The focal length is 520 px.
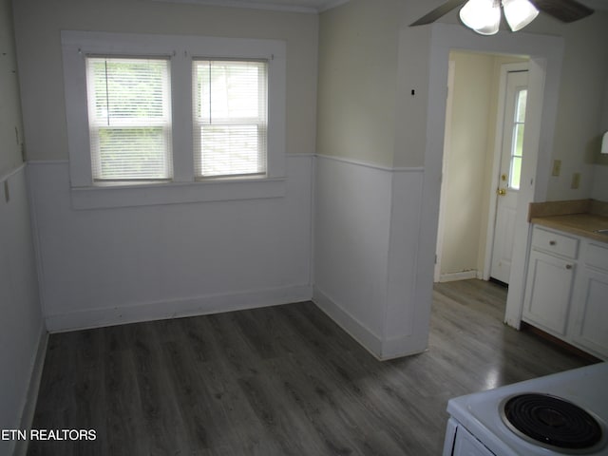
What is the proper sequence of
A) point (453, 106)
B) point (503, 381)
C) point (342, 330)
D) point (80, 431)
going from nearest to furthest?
1. point (80, 431)
2. point (503, 381)
3. point (342, 330)
4. point (453, 106)

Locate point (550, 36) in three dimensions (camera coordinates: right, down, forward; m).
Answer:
(1.73, -1.34, 3.61)

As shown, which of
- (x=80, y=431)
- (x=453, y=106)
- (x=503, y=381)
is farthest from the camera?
(x=453, y=106)

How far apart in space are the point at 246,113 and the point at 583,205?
2.75 m

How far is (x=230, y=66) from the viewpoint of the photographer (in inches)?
158

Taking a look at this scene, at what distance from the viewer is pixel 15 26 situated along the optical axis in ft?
11.2

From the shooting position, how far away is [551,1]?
175cm

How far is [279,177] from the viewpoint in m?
4.33

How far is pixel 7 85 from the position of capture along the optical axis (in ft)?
9.77

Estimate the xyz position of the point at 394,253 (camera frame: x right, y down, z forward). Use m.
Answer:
(0.60, 0.17, 3.43)

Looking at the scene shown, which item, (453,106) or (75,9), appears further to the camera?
(453,106)

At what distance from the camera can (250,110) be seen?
4.16m

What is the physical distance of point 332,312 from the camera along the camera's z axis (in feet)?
14.0

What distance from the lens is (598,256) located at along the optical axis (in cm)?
338

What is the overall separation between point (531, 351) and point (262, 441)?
6.93 ft

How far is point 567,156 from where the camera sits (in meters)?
3.91

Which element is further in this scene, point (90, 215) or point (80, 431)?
point (90, 215)

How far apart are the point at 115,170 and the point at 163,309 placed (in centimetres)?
117

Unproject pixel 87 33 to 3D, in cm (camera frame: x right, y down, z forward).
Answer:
(-150, -134, 357)

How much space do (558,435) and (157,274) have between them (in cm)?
341

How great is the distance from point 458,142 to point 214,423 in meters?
3.41

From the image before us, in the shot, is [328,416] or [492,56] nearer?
[328,416]

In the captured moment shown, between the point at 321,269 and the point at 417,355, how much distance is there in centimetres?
119
